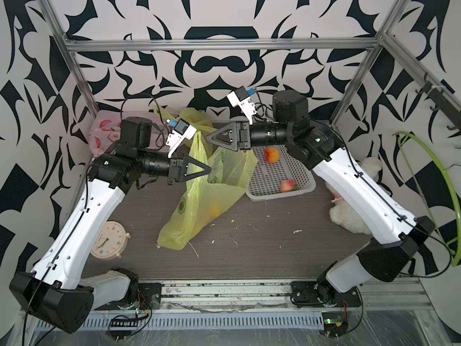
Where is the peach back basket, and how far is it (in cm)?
(287, 186), 92.9 cm
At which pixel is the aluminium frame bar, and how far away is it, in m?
(70, 44), 0.926 m
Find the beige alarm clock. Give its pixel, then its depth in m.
(111, 242), 0.832 m
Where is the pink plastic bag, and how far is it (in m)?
(102, 135), 1.105 m
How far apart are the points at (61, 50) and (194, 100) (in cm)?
56.7
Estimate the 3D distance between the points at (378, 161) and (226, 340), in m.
0.818
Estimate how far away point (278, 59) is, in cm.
102.2
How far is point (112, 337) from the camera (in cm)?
68.7
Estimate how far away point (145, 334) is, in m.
0.694
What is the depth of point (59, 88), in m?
0.947
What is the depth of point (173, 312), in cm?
72.6
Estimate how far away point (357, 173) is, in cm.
45.8
